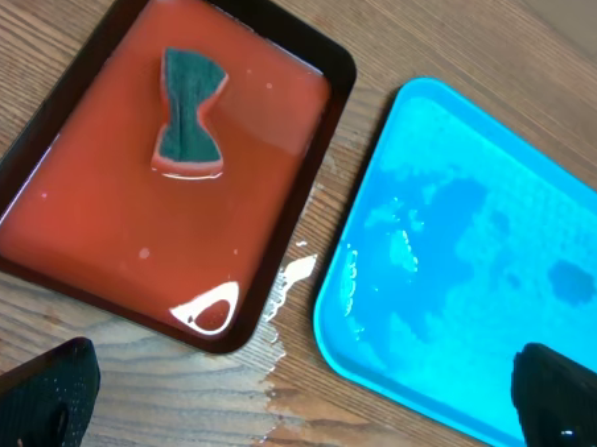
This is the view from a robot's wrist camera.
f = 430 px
tool tip to the tray at x=491, y=261 along axis ... 29.2 centimeters
side offset the tray at x=491, y=261 ... right 18.6 centimeters
